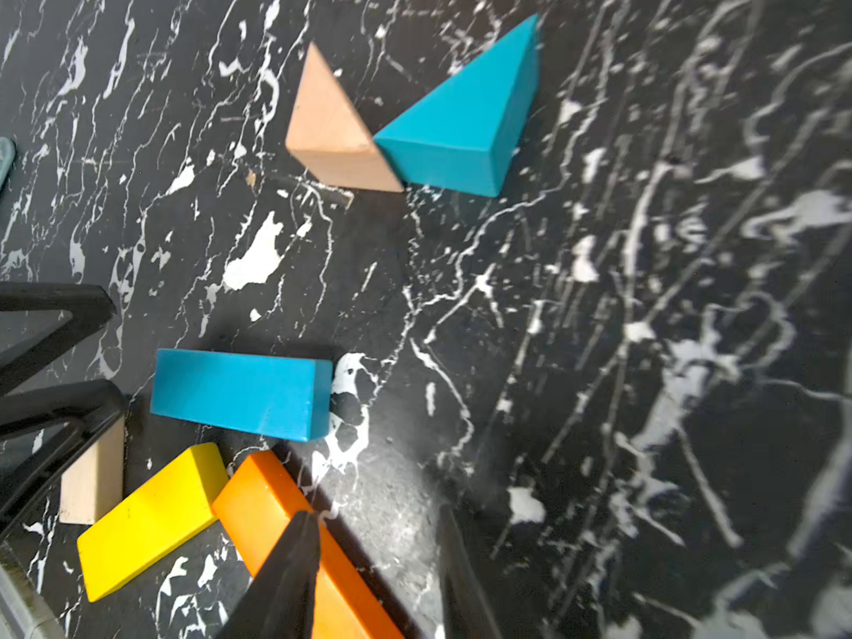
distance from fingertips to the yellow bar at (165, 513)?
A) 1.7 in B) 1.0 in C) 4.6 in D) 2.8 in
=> C) 4.6 in
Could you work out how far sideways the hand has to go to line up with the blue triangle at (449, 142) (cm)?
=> 2.0 cm to the right.
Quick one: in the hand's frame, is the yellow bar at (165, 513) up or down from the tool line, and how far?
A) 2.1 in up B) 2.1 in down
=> B) 2.1 in down
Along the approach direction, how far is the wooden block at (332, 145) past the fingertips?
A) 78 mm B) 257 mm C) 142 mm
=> A) 78 mm
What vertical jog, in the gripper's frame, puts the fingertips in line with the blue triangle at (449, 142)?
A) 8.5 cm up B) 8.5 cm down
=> A) 8.5 cm up
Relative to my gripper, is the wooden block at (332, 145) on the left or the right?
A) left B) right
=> A) left
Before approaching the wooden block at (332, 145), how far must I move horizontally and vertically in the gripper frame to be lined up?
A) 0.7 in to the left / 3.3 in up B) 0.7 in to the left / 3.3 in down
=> A) 0.7 in to the left / 3.3 in up
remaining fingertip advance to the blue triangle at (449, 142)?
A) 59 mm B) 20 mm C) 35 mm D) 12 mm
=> A) 59 mm
